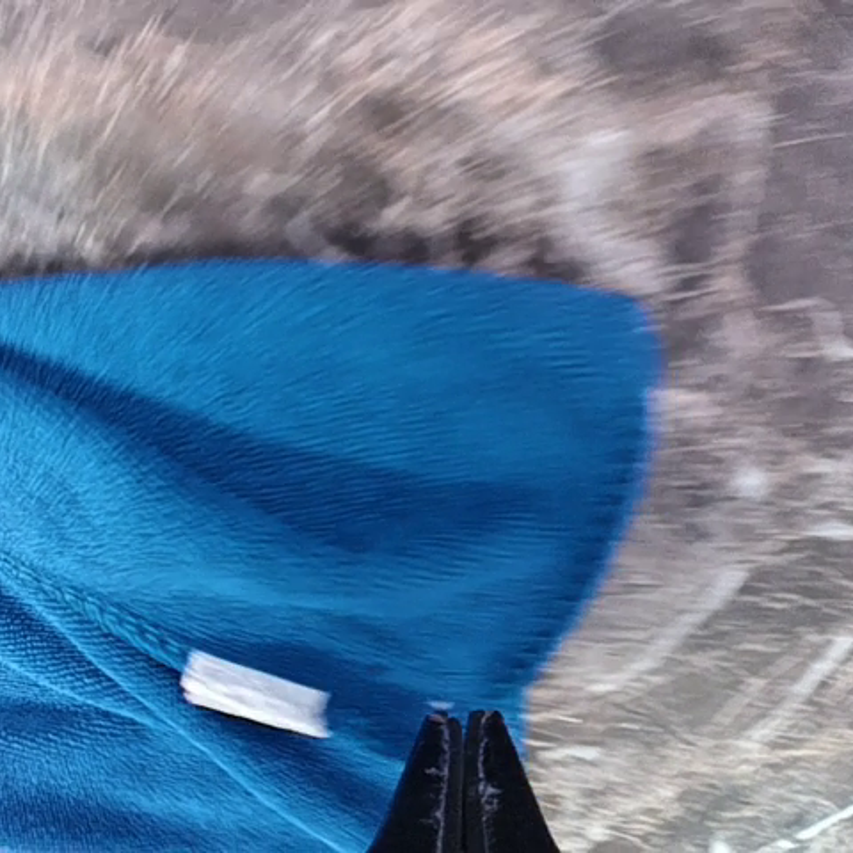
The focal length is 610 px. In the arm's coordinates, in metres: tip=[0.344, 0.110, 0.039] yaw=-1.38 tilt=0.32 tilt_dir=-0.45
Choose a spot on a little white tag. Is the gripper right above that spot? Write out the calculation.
Little white tag: pixel (217, 685)
Spot straight below the gripper: (445, 684)
Offset right in the image ≈ -0.043 m
Offset up in the image ≈ 0.003 m
Image right, in the arm's axes = (cos(yaw), sin(yaw)) = (cos(-1.38), sin(-1.38)) = (0.190, -0.982)
Image up, in the arm's axes = (-sin(yaw), cos(yaw)) = (0.982, 0.190)
Move = offset right · image right + offset up · image up = -0.043 · (0.190, -0.982) + 0.003 · (0.982, 0.190) = (-0.005, 0.043) m
Goal = tip + move = (0.344, 0.110) + (-0.005, 0.043) = (0.339, 0.153) m
Distance to move = √((-0.005)² + 0.043²) = 0.043 m
Lined up (within 0.02 m)? 0.043 ≥ 0.02, so no
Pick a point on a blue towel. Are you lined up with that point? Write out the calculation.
Blue towel: pixel (343, 480)
Spot straight below the gripper: (445, 684)
Offset right in the image ≈ -0.016 m
Offset up in the image ≈ 0.042 m
Image right, in the arm's axes = (cos(yaw), sin(yaw)) = (cos(-1.38), sin(-1.38)) = (0.190, -0.982)
Image up, in the arm's axes = (-sin(yaw), cos(yaw)) = (0.982, 0.190)
Move = offset right · image right + offset up · image up = -0.016 · (0.190, -0.982) + 0.042 · (0.982, 0.190) = (0.038, 0.024) m
Goal = tip + move = (0.344, 0.110) + (0.038, 0.024) = (0.382, 0.134) m
Distance to move = √(0.038² + 0.024²) = 0.045 m
Lined up (within 0.02 m)? 0.045 ≥ 0.02, so no
